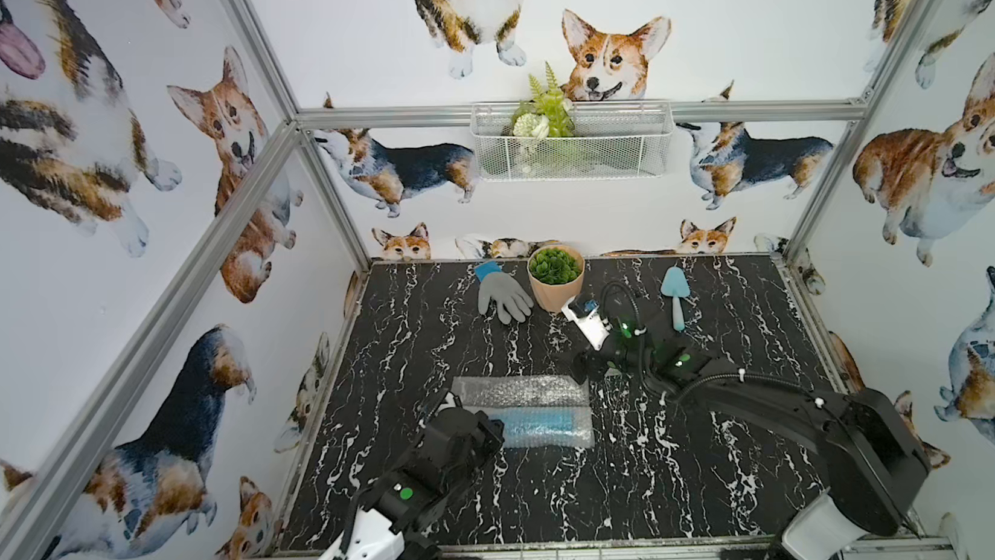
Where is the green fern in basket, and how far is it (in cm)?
(546, 113), 83.7 cm
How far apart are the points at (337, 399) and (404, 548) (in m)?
0.510
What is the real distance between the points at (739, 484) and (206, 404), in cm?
92.4
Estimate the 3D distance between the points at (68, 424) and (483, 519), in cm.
57.7
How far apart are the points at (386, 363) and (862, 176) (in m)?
1.150
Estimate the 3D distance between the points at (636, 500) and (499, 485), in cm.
25.9
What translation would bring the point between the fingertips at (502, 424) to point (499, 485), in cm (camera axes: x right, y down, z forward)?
-1.1, 12.8, 3.9
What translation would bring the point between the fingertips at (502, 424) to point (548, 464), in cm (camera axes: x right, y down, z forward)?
8.2, 9.7, 6.6
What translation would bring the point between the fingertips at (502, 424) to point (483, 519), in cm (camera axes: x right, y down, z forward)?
-3.5, 17.2, -0.1
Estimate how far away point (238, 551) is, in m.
0.774
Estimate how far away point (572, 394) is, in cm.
96.1
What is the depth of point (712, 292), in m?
1.162
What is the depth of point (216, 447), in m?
0.716
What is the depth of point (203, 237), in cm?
69.5
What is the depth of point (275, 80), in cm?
86.3
